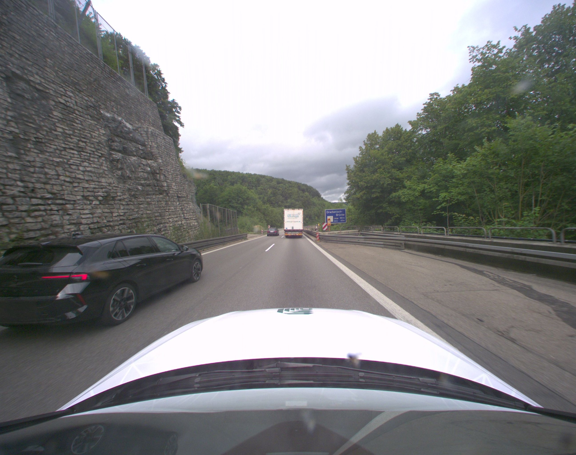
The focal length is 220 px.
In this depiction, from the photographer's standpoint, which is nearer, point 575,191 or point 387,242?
point 575,191

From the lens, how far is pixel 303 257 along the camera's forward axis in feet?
35.3

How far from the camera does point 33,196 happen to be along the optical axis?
6.54m

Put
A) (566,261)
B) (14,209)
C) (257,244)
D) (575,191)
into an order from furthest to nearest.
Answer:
(257,244) > (575,191) > (14,209) > (566,261)

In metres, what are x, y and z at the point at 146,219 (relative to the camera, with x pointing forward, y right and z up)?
(10.44, -7.04, 0.33)

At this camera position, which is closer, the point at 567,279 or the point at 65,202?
the point at 567,279

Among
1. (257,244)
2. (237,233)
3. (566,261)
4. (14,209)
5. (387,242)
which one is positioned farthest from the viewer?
(237,233)

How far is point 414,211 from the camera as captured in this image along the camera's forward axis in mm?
20861

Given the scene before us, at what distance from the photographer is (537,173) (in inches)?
415

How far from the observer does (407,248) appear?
12549 millimetres

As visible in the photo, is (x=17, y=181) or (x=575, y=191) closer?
(x=17, y=181)

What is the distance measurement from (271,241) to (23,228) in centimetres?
1789

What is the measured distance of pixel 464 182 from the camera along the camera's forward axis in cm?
1513

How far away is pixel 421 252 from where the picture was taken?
1069 centimetres

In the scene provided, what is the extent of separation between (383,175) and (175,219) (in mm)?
17406

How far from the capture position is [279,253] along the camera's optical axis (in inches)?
499

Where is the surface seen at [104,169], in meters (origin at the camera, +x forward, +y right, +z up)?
(9.62, -8.36, 2.50)

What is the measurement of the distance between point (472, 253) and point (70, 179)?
14.9 m

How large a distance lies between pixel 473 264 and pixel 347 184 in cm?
1806

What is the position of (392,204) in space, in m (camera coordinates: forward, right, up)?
(22.63, 10.56, 2.30)

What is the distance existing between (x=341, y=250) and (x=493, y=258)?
7.28 meters

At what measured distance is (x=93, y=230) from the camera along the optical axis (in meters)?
8.26

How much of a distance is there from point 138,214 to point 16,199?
4760 millimetres
